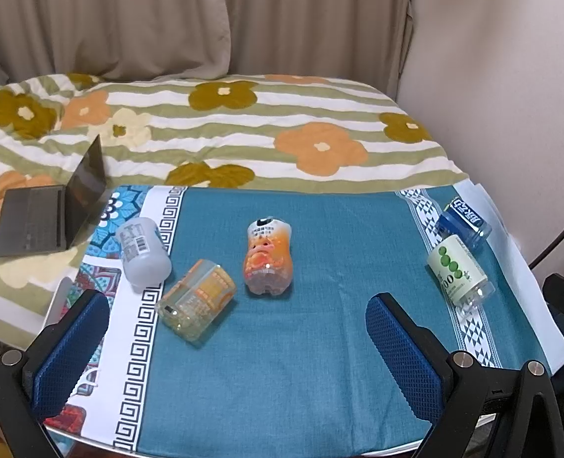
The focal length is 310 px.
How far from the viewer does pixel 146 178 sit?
77.6 cm

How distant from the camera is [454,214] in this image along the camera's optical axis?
1.460ft

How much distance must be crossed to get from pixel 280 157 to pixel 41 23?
132.9 cm

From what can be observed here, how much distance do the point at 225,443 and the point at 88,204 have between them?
70.2 centimetres

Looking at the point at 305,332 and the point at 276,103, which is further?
the point at 276,103

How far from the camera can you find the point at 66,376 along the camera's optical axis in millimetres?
66

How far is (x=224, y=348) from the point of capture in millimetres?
329

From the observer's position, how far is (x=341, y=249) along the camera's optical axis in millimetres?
444

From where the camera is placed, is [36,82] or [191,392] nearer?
[191,392]

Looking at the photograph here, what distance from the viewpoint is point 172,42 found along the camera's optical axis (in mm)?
1135

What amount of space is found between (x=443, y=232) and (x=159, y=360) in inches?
18.83

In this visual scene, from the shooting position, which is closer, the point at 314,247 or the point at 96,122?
the point at 314,247

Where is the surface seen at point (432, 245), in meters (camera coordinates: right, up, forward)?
(0.250, -0.031, 0.466)

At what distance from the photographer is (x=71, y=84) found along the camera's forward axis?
107.5 cm

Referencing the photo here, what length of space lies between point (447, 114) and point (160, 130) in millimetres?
1152

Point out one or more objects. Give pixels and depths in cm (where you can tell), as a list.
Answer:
- flowered blanket (291, 120): 100.8 cm
- clear orange-printed cup (198, 300)
- orange-labelled bottle (269, 259): 34.8 cm
- half-open laptop (53, 215): 65.6 cm
- white barcode-labelled container (143, 252): 33.1 cm
- table (291, 398): 29.8 cm

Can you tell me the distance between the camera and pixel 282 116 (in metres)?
1.021

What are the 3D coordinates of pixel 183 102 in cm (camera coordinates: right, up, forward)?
(-35.7, 47.2, 103.2)
